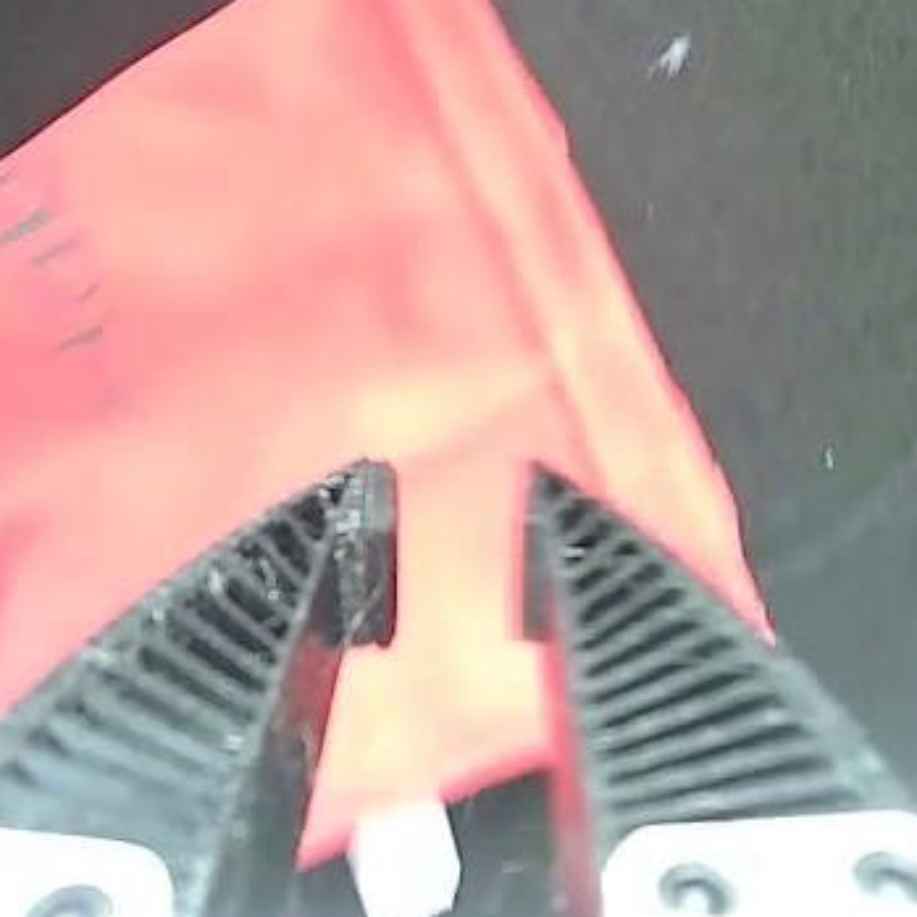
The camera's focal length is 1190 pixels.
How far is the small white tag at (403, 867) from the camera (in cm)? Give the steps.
Physical size ≈ 1.8 cm
Opposite edges: (357, 883), (457, 851)
Apparent size = √((457 - 357)² + (883 - 851)²) = 105 px
Depth = focal length × physical size / apparent size = 1190 × 1.8 / 105 = 20.4 cm
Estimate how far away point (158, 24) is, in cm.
24.9
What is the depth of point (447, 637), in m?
0.197
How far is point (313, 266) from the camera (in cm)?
21.8
